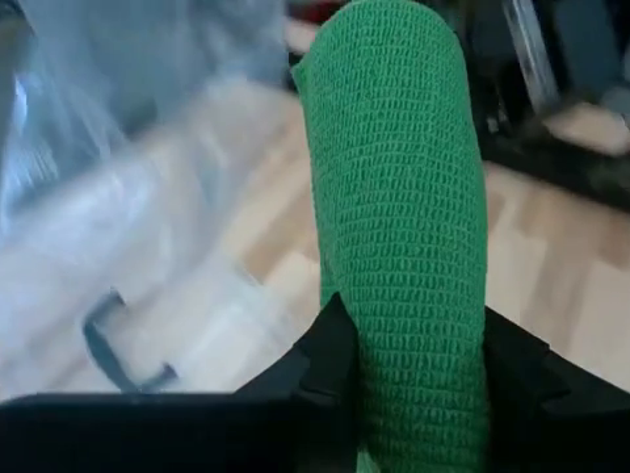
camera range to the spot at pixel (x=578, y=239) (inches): 16.1
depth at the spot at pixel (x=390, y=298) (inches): 3.2
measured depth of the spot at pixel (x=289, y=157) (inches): 20.3
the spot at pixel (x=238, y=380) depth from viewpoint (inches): 13.5
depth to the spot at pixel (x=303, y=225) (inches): 17.6
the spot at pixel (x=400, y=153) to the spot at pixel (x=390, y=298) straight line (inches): 1.2
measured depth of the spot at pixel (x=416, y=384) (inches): 3.0
